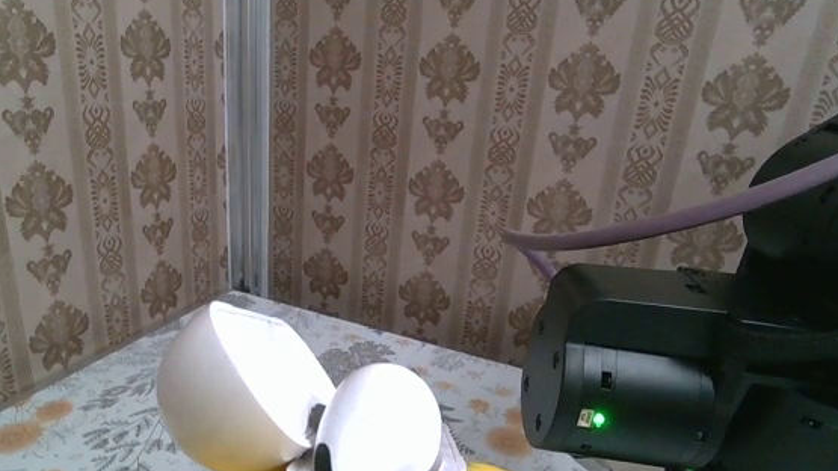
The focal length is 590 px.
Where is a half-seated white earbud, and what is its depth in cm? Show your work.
Position in the image: (381, 427)
Opposite edges: (320, 423), (441, 423)
Size in the image = 441 - 320 = 121 px
Actual size ≈ 1.5 cm
Depth = focal length * actual size / size in the image = 590 * 1.5 / 121 = 7.3 cm
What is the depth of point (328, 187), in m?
0.75
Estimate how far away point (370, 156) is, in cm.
70.8
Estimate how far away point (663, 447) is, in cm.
20.2
